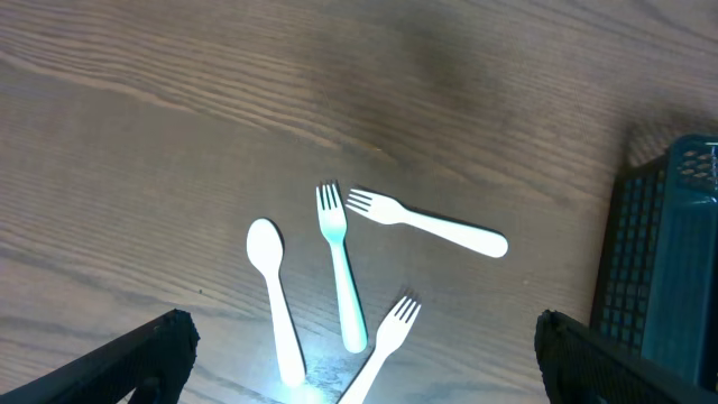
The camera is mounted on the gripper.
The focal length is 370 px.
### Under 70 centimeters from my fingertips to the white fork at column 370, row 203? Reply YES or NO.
YES

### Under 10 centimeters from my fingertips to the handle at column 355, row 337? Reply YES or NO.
NO

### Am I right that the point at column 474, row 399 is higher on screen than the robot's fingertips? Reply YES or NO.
NO

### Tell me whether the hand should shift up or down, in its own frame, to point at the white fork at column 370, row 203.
down

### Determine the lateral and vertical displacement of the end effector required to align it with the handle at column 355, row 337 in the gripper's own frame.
0.6 centimeters left, 19.2 centimeters down

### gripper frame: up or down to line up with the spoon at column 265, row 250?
down

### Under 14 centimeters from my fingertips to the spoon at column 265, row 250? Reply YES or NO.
NO

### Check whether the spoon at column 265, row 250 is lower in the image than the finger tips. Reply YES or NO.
NO

